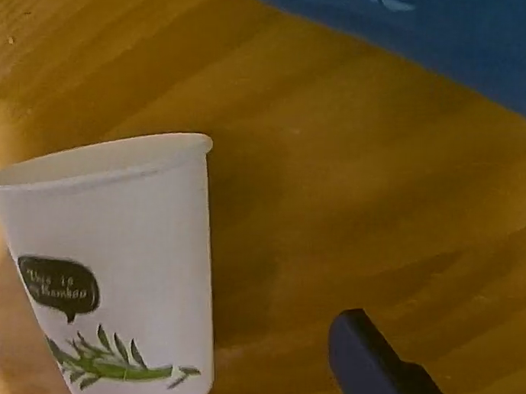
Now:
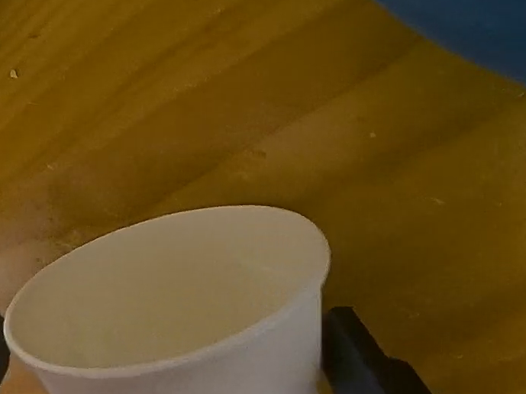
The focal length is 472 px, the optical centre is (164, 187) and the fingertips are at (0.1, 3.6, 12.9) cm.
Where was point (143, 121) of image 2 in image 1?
[96, 74]
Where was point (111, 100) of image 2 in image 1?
[76, 59]
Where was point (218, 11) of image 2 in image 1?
out of view
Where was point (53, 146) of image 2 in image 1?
[32, 95]
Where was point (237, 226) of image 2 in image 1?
[153, 146]
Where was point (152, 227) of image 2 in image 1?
[95, 147]
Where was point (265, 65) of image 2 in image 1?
[179, 32]
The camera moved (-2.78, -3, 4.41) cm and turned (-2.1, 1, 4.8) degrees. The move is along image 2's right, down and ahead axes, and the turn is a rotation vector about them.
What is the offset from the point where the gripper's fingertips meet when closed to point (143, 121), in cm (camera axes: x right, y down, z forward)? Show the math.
In image 1: (96, 74)
Lens distortion: small
With the camera's turn undone = (96, 74) rotated by (2.1, -1, -4.8) degrees = (77, 62)
Shift in x = 77 - 143 = -66 px
Pixels from centre = 77 - 164 = -87 px
Depth = (focal length * move right - pixels from centre * move ahead) / shift = (472 * (-2.78) - (-87) * 4.41) / (-66) = (-1312.16 - (-383.67)) / (-66) = -928.49 / (-66) = 14.1 cm
Right of the camera = (x - centre x) * depth / focal length = (143 - 164) * 14.1 / 472 = -0.6 cm
Down from the camera = (y - centre y) * depth / focal length = (121 - 187) * 14.1 / 472 = -2.0 cm
Offset = (right, down, depth) - fingertips = (-0.6, -2.0, 14.1) - (0.1, 3.6, 12.9) = (-0.7, -5.6, 1.2) cm
If I closed now, would that point be between the fingertips? no
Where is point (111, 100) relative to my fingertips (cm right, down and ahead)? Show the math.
In image 1: (76, 59)
Lens distortion: too large to triangulate
Estimated depth ~ 14.2 cm
Right of the camera = (x - centre x) * depth / focal length = (111 - 164) * 14.2 / 472 = -1.6 cm
Down from the camera = (y - centre y) * depth / focal length = (100 - 187) * 14.2 / 472 = -2.6 cm
Offset = (right, down, depth) - fingertips = (-1.6, -2.6, 14.2) - (0.1, 3.6, 12.9) = (-1.7, -6.2, 1.3) cm
If I closed now, would that point be between the fingertips? no
